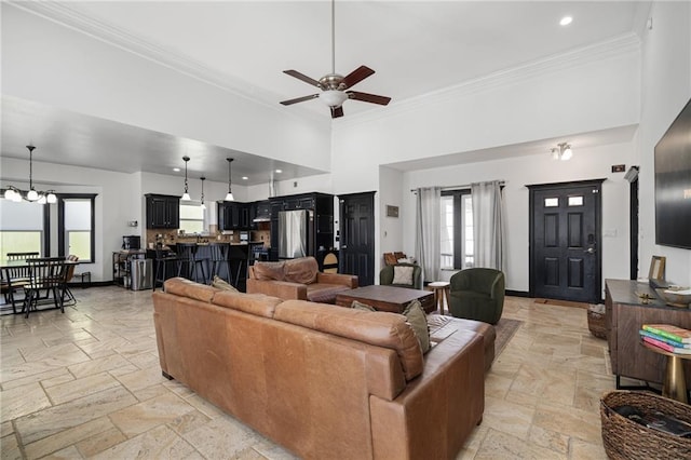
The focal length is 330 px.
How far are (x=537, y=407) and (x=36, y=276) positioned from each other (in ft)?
23.5

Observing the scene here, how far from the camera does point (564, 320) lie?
15.6 feet

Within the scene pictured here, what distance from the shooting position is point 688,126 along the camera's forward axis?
2314mm

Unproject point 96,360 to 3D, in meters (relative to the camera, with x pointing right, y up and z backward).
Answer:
(-2.59, -1.36, -3.42)

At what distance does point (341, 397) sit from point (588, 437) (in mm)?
1755

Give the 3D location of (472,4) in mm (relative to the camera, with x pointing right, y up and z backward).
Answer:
(1491, 2646, -3857)

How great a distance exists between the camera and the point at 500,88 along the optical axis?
5.58 m

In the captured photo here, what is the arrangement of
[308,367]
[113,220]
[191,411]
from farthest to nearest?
[113,220] > [191,411] > [308,367]

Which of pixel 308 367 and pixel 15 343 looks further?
pixel 15 343

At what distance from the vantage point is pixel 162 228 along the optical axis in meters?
8.68

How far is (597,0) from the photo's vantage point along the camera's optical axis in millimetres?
3838

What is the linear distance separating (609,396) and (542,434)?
0.47 meters

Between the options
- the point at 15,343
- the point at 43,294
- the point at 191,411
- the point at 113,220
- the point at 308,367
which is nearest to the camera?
the point at 308,367

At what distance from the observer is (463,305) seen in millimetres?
4422

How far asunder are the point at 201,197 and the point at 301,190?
311 centimetres

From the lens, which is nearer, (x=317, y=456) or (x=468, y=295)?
(x=317, y=456)

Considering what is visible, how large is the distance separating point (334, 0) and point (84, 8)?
9.54ft

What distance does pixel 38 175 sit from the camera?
23.7ft

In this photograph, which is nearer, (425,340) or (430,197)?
(425,340)

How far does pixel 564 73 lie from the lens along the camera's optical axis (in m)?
5.04

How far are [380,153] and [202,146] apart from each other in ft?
11.7

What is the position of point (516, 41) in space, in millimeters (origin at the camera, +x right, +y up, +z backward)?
(2416, 2660, -4633)

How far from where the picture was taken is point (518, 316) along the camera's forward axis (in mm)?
4969
